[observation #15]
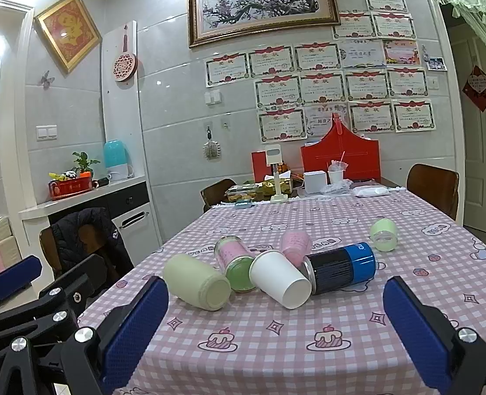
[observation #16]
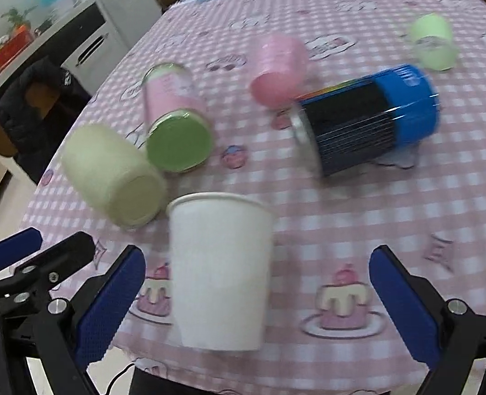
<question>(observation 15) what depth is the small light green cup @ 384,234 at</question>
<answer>approx. 49.3 cm</answer>
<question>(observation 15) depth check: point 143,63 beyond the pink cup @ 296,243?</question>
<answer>yes</answer>
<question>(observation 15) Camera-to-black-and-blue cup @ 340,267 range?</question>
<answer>approx. 38.5 cm</answer>
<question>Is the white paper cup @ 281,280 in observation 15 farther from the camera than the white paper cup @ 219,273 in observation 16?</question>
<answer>yes</answer>
